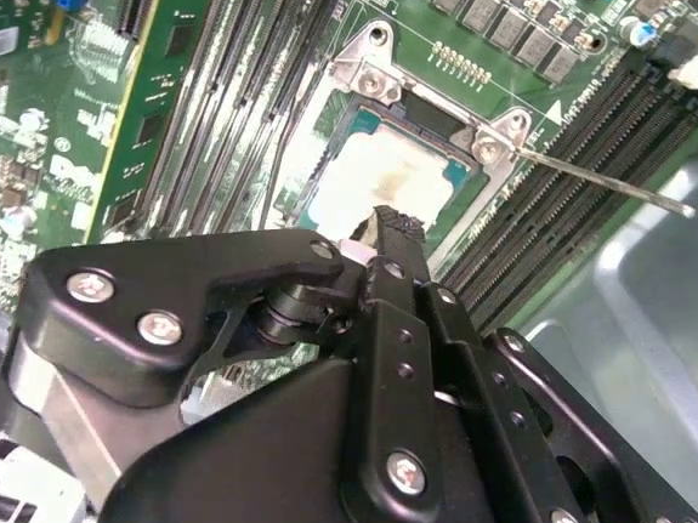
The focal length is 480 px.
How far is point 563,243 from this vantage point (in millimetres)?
191

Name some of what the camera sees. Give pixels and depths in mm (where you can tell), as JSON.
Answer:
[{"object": "cpu", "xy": [389, 177], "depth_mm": 171}, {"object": "thin locking lever", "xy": [601, 181]}]

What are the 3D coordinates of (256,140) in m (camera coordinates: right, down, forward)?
(-0.033, -0.043, 0.171)

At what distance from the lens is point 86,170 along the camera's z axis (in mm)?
182

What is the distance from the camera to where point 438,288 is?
13.1 centimetres

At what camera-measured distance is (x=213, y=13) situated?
0.15 metres

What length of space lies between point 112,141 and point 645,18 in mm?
164

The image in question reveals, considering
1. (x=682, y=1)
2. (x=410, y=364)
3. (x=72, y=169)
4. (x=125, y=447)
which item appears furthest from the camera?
(x=72, y=169)

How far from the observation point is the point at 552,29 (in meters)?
0.15

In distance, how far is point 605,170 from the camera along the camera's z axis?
17.2 centimetres

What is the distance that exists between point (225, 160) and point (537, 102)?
111mm

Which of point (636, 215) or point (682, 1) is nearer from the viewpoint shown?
point (682, 1)

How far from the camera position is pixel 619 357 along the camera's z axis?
16.6 centimetres

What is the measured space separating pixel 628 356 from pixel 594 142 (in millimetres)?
75

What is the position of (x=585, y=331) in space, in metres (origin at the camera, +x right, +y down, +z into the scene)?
(0.092, 0.027, 0.185)

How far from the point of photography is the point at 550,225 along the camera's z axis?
186mm

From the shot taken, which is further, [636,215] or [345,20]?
[636,215]

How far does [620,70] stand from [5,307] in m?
0.27
